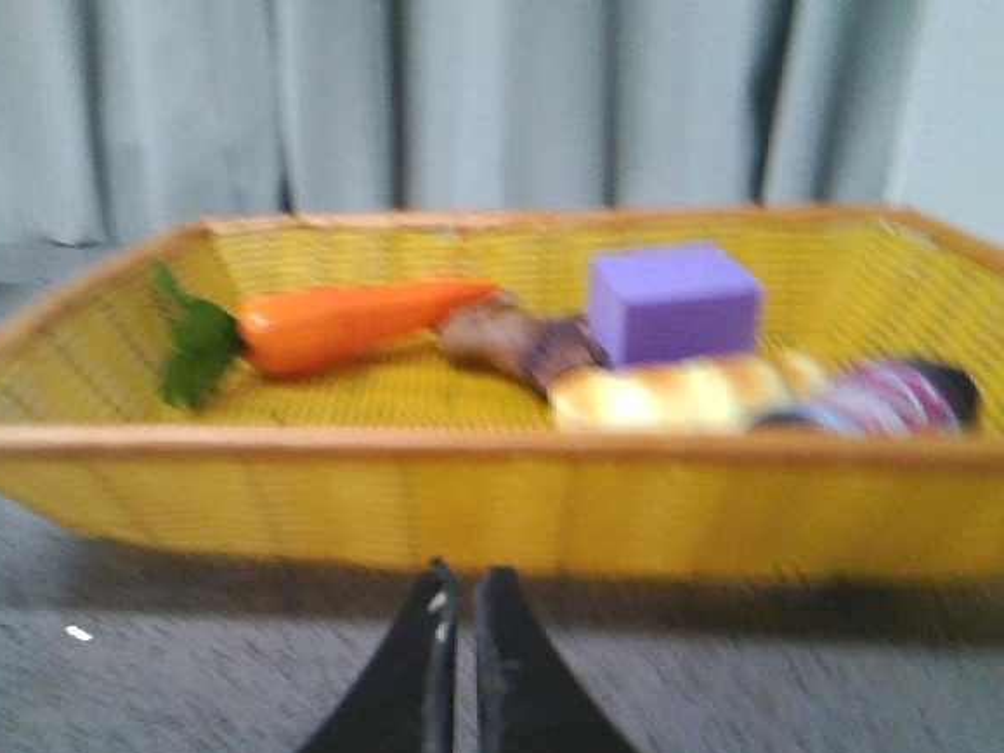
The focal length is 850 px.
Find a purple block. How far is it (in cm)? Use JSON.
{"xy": [663, 302], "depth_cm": 34.6}
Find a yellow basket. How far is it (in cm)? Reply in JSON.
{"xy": [401, 458], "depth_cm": 21.9}
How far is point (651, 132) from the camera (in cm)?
60.3
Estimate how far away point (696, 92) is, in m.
0.58
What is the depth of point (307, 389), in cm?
40.8
